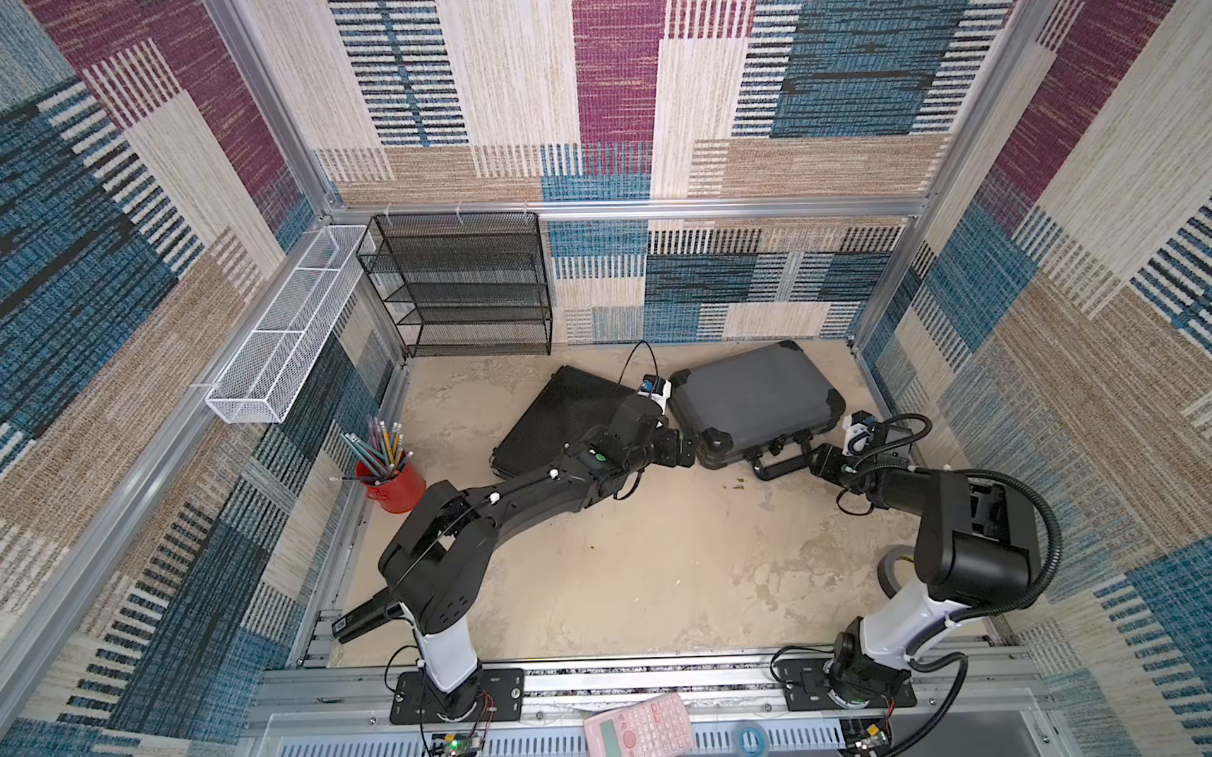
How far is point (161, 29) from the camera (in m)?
0.61
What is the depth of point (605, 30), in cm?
73.3
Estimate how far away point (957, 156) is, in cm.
87.1
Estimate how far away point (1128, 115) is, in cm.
60.1
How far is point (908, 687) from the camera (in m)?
0.75
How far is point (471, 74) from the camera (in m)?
0.78
